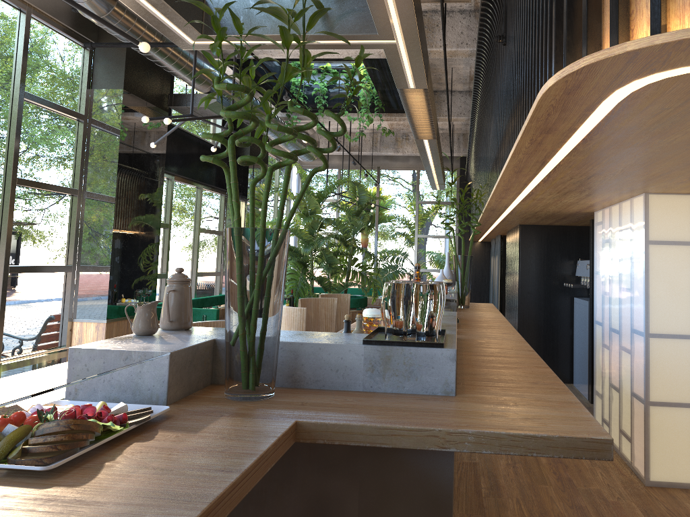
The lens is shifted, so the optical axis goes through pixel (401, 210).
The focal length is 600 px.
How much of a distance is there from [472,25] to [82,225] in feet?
16.0

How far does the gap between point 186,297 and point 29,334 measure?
460cm

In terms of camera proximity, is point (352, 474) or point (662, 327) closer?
point (352, 474)

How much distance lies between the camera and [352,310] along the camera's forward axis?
10.2 metres

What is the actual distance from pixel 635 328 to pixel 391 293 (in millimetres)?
3000

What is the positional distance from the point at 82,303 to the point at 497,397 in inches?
227

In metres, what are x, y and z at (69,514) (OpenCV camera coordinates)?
(-0.54, 0.50, 0.98)

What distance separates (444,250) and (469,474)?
398 inches

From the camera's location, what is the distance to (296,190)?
14486 millimetres

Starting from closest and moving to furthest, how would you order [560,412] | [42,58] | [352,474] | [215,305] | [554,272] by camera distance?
1. [560,412]
2. [352,474]
3. [42,58]
4. [554,272]
5. [215,305]

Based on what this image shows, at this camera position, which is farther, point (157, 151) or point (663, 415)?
point (157, 151)

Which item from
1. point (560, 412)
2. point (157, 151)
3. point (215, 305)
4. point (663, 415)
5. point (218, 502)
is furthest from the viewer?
point (215, 305)

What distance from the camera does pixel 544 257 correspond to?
25.6ft

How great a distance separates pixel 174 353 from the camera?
1751mm

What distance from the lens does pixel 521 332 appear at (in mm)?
7752

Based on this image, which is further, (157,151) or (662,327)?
(157,151)

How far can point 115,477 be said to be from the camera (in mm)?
1148

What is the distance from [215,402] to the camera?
177cm

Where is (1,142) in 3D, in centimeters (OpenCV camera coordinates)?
(-361, -62, 538)

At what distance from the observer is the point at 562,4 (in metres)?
1.91

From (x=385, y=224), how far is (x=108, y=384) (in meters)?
12.7

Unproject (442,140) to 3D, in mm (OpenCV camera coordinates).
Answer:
(915, -1603, 13618)

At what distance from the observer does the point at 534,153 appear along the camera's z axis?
2919mm
